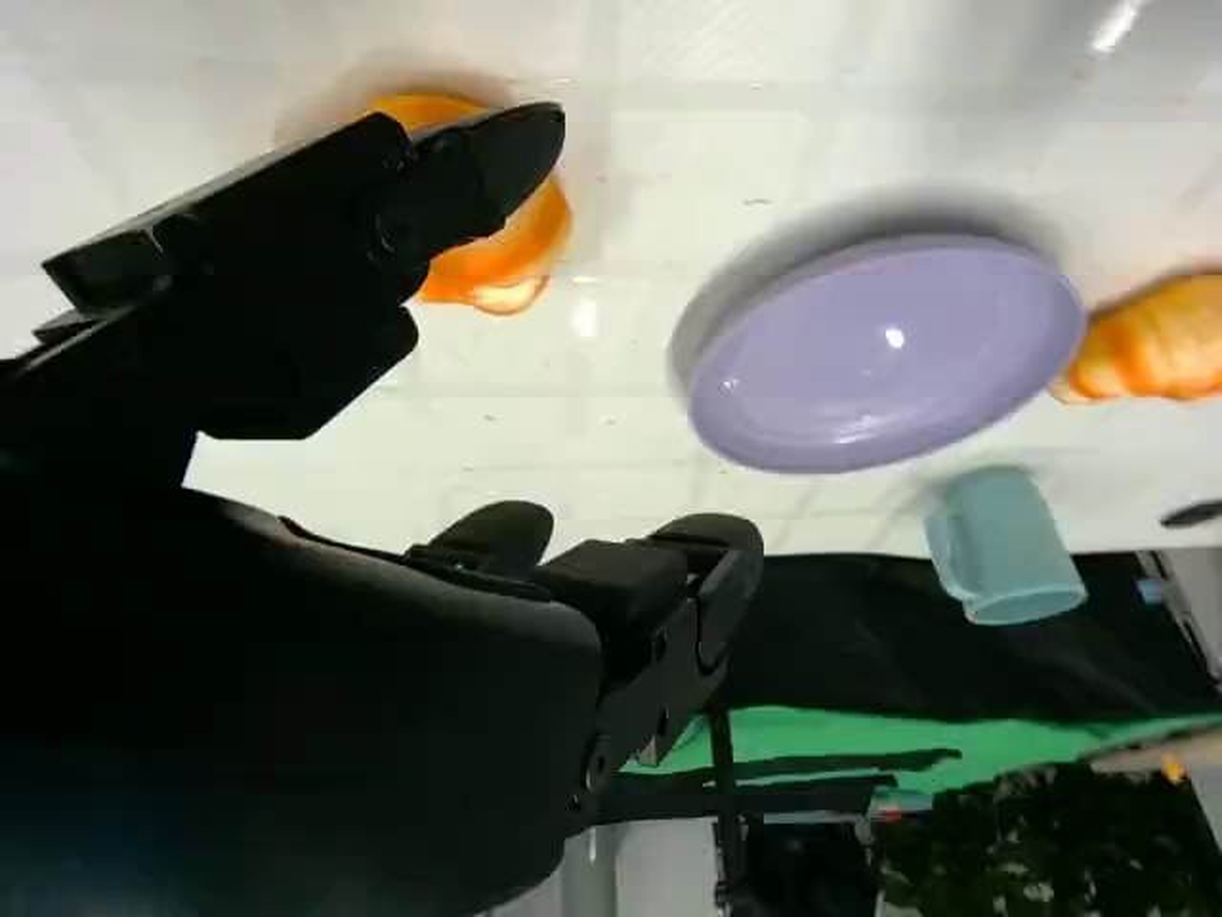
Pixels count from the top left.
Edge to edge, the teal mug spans 9.5cm.
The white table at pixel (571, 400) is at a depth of 42.2cm.
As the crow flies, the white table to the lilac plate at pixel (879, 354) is 17.0cm.
